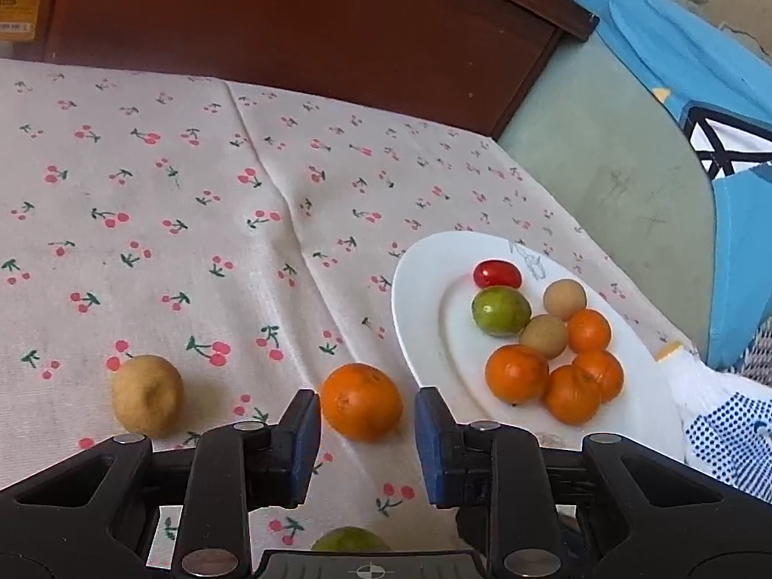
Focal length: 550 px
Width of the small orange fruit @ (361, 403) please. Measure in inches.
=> 1.2 inches
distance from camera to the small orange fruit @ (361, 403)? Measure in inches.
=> 7.8 inches
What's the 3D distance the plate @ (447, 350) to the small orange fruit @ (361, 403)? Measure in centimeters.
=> 7.7 centimeters
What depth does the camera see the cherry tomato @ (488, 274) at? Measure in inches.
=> 12.3 inches
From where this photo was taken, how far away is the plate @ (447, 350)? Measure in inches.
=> 10.4 inches
